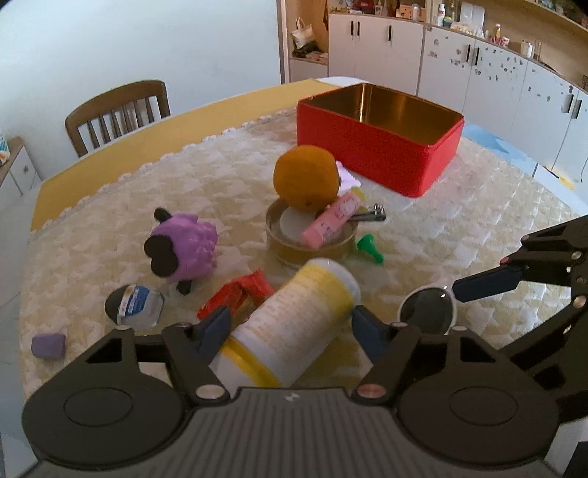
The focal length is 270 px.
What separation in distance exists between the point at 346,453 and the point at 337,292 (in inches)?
4.44

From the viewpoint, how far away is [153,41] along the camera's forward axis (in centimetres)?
77.8

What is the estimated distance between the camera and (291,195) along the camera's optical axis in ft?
0.679

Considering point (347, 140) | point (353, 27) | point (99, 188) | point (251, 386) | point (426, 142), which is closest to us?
point (251, 386)

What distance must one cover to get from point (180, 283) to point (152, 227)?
0.315 feet

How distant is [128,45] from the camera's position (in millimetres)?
723

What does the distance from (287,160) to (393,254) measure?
11.7 centimetres

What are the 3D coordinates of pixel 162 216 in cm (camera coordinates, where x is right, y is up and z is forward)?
(-9.7, 2.1, 18.9)

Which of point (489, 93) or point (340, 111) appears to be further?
point (489, 93)

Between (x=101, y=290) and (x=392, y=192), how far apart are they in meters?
0.310

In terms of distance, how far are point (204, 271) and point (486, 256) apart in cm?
25.4

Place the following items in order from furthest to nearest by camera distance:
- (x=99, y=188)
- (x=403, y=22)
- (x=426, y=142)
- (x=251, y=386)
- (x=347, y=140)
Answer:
1. (x=403, y=22)
2. (x=426, y=142)
3. (x=99, y=188)
4. (x=347, y=140)
5. (x=251, y=386)

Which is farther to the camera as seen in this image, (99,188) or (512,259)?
(99,188)

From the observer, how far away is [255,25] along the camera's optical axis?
1.007 m

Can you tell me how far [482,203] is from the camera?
27.1 centimetres

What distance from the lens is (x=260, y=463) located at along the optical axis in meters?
0.038

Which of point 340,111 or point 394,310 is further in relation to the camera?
point 340,111

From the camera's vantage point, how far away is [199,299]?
201 mm

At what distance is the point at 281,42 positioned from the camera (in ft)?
8.214

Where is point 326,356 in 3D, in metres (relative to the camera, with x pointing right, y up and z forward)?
(0.023, -0.072, 0.167)

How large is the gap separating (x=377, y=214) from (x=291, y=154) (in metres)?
0.082

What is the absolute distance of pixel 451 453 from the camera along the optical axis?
33mm

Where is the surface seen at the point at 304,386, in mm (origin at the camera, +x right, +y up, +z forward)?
(8, -88, 155)
